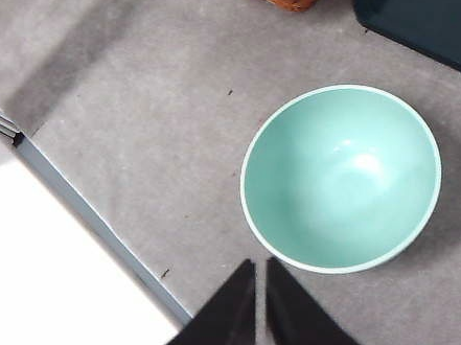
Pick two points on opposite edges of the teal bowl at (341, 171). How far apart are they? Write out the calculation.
True size: about 12.1 cm
Edge pixels: (240, 178), (440, 178)
Apparent size = 440 - 240 = 200 px
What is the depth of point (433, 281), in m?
0.290
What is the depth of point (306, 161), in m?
0.338
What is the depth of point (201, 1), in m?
0.460
